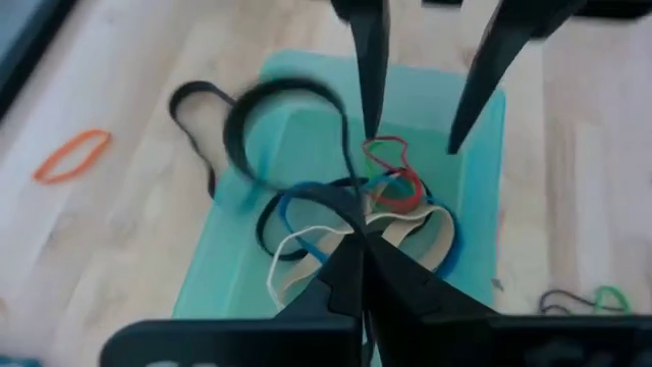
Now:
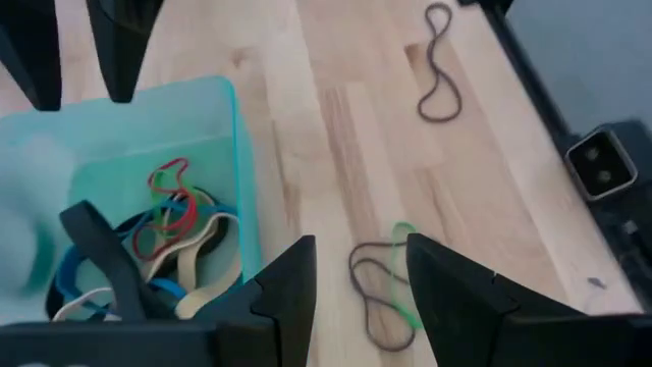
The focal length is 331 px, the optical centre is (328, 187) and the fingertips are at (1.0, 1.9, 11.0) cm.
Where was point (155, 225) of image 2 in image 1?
[370, 193]
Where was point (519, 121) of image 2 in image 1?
out of view
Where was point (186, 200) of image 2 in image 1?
[408, 182]
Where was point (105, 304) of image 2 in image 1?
[312, 241]
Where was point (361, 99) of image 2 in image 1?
[591, 144]
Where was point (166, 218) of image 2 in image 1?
[381, 190]
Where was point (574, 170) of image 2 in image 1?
out of view
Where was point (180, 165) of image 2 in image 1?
[401, 145]
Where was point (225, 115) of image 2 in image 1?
[449, 113]
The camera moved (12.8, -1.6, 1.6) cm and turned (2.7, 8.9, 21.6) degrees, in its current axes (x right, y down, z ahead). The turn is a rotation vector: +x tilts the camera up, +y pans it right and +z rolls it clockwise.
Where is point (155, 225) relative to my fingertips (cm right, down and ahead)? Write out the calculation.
In image 1: (370, 193)
Lens distortion: small
Without the rotation = (370, 193) rotated by (-2.7, -8.9, -21.6) degrees = (322, 202)
Shift in x = 322 − 155 = 167 px
Pixels from centre = 322 − 328 = -6 px
Depth = (focal length × move right − pixels from centre × move ahead) / shift = (331 × 12.8 − (-6) × 1.6) / 167 = (4236.8 − (-9.6)) / 167 = 4246.4 / 167 = 25.4 cm
Right of the camera ≈ -13.4 cm
Down from the camera ≈ 3.0 cm
From the fingertips = (right, down, depth) − fingertips = (-13.4, 3.0, 25.4) − (1.0, 1.9, 11.0) = (-14.4, 1.1, 14.4) cm
Would the fingertips close on that exact spot? no
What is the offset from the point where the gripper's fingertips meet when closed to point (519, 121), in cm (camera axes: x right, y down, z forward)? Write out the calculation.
In image 1: out of view, so can't triangulate
Depth by eye ≈ 28.5 cm
Right of the camera = (x − centre x) × depth / focal length = (519 − 328) × 28.5 / 331 = 16.4 cm
Down from the camera = (y − centre y) × depth / focal length = (121 − 187) × 28.5 / 331 = -5.7 cm
From the fingertips = (right, down, depth) − fingertips = (16.4, -5.7, 28.5) − (1.0, 1.9, 11.0) = (15.4, -7.6, 17.5) cm
Would the fingertips close on that exact spot? no
